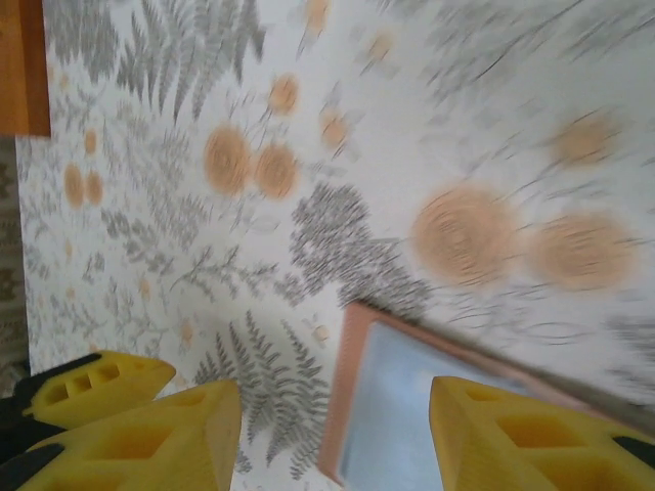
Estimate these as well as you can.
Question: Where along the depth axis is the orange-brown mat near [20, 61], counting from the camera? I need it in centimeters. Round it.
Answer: approximately 36 cm

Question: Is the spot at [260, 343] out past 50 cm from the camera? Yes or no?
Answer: no

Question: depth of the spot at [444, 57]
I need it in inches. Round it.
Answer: approximately 6 in

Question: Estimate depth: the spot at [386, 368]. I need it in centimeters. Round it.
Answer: approximately 19 cm

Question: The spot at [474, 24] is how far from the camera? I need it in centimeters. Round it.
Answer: approximately 15 cm

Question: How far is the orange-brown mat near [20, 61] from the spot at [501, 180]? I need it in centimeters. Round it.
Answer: approximately 43 cm

